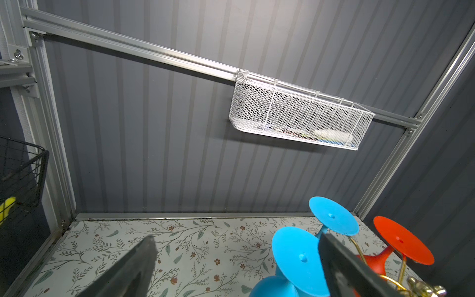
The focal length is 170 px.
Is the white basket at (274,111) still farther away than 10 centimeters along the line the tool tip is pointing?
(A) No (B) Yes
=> (B) Yes
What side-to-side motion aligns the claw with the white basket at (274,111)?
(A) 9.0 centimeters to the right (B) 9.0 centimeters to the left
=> (A) 9.0 centimeters to the right
